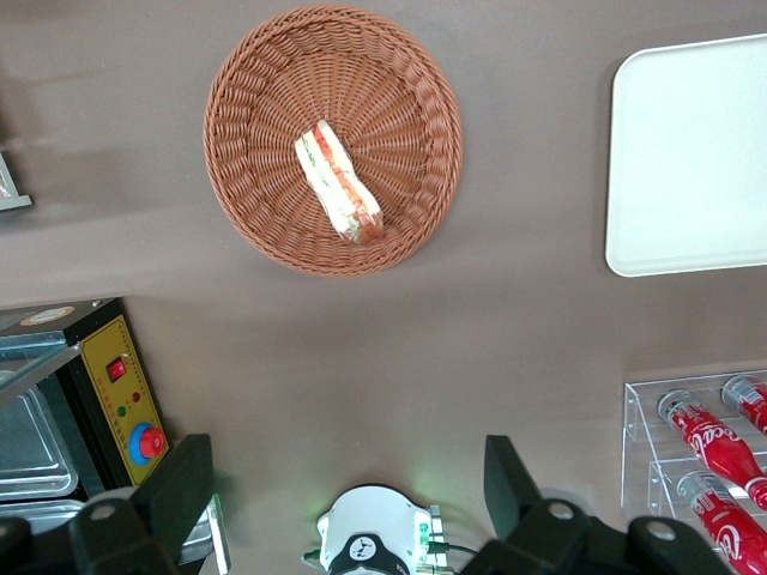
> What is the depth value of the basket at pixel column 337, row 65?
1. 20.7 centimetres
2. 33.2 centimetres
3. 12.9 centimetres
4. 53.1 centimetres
4
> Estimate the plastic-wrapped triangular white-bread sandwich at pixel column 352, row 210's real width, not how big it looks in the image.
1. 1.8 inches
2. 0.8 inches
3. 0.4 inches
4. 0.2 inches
1
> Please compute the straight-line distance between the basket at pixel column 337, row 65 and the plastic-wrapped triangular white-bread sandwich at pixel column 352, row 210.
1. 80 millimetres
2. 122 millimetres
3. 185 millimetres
3
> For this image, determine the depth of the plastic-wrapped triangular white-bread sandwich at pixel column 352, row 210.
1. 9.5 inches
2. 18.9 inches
2
